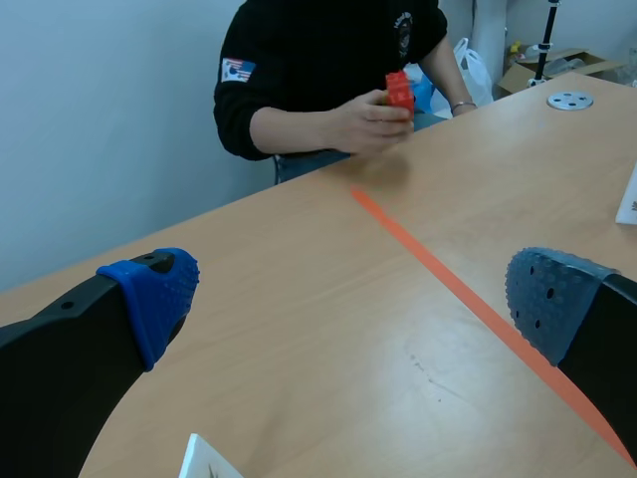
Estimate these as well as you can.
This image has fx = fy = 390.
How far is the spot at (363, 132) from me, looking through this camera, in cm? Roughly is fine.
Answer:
59 centimetres
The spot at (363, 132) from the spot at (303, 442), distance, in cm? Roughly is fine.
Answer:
43 centimetres
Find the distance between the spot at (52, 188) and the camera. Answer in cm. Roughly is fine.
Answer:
83 centimetres
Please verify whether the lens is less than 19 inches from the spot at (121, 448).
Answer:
yes
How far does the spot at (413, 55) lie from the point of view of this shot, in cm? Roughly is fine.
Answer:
97 centimetres
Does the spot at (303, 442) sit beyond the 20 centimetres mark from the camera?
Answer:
yes
